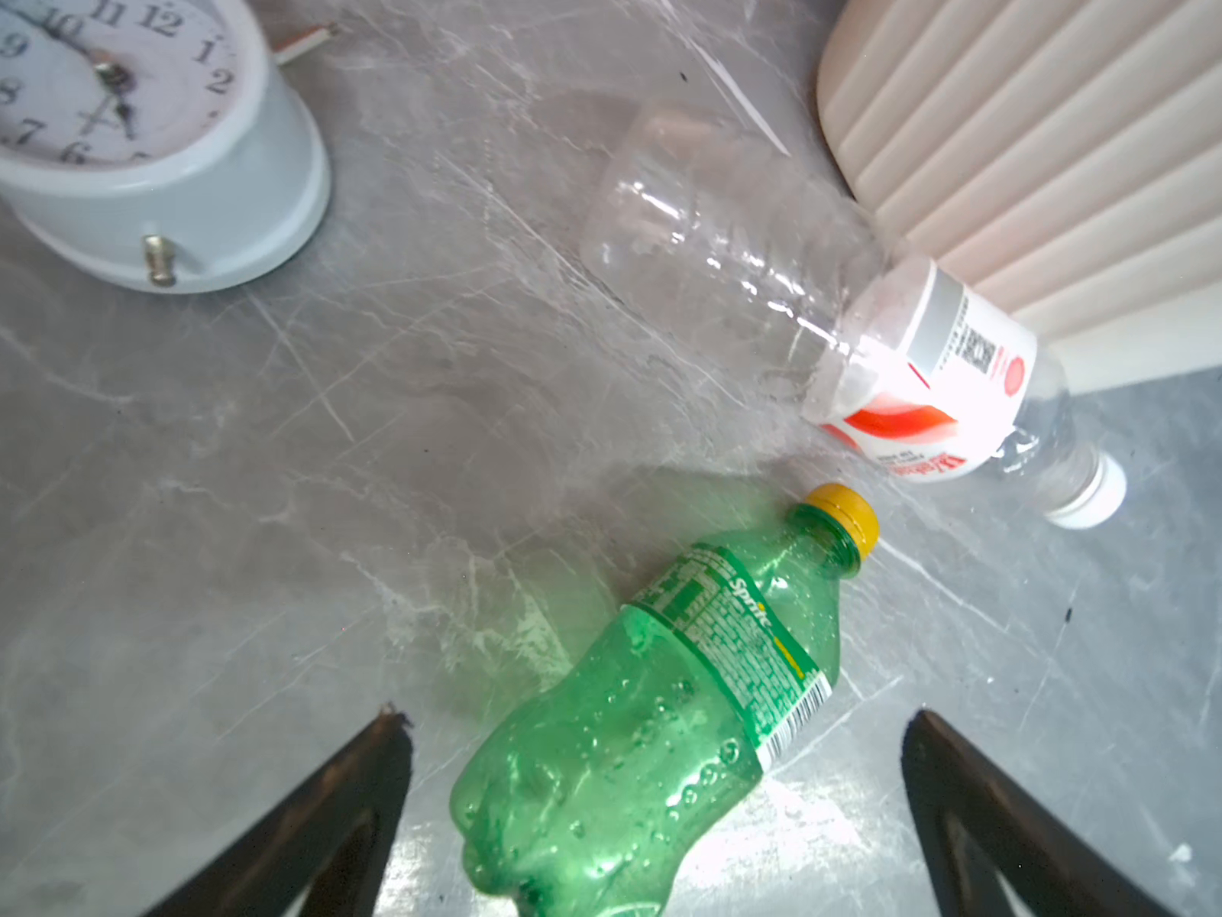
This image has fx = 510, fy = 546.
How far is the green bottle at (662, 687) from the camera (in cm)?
13.9
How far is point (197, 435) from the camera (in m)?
0.17
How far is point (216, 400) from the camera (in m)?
0.17
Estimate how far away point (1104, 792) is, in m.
0.23
